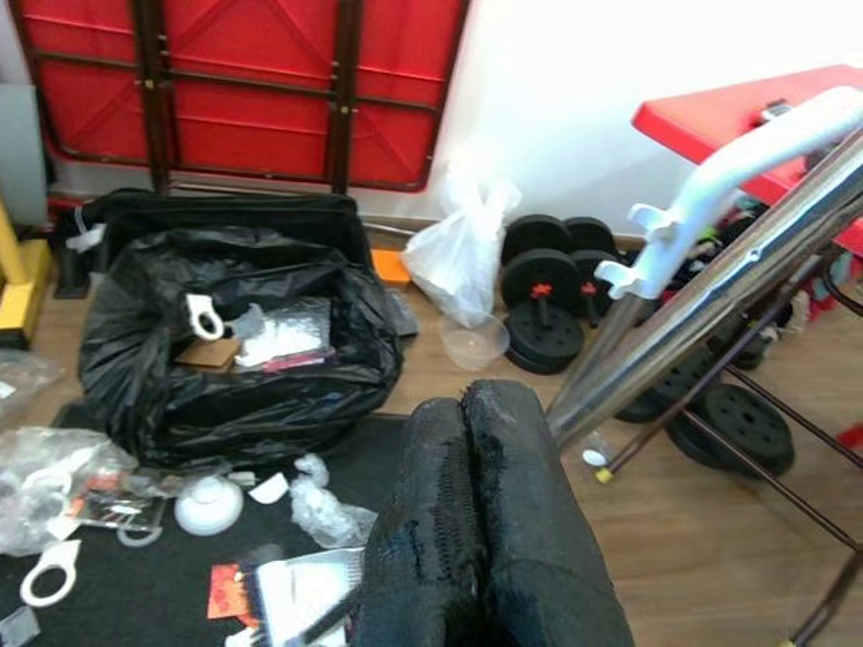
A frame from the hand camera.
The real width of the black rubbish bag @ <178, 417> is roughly 46 cm.
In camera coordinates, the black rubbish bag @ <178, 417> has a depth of 79 cm.
